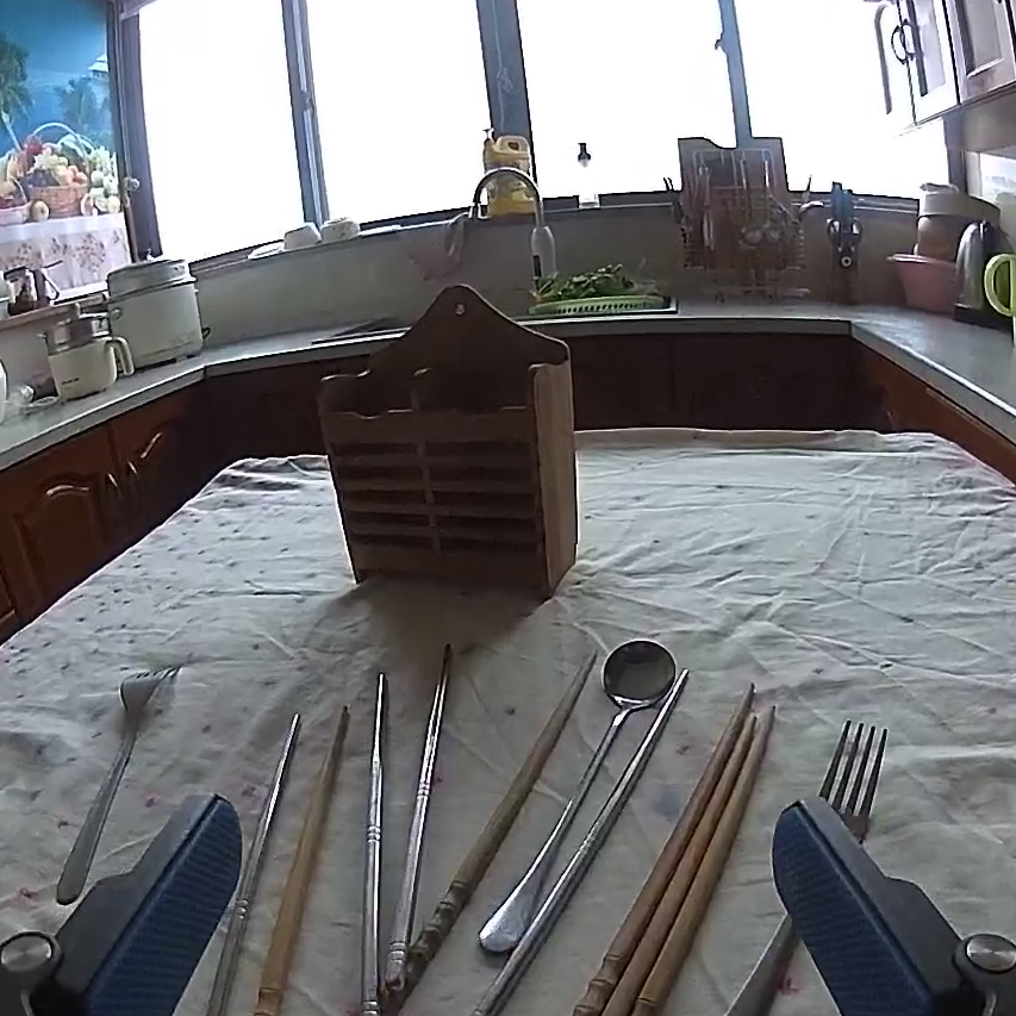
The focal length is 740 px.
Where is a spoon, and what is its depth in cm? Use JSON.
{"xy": [636, 677], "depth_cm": 34.2}
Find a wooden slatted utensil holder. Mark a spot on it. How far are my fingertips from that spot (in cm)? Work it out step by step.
Where the fingertips would meet: pixel (508, 801), depth ≈ 12.9 cm
Wooden slatted utensil holder: pixel (450, 446), depth ≈ 42.4 cm
Forward = object depth - fingertip depth = 42.4 - 12.9 = 29.5 cm
Right of the fingertips ≈ -3.1 cm
Down from the fingertips ≈ -12.6 cm
Distance = √(forward² + right² + down²) = √(29.5² + (-3.1)² + (-12.6)²) = 32.2 cm
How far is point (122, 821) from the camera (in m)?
0.290
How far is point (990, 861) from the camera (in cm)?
21.5
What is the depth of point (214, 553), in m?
0.575
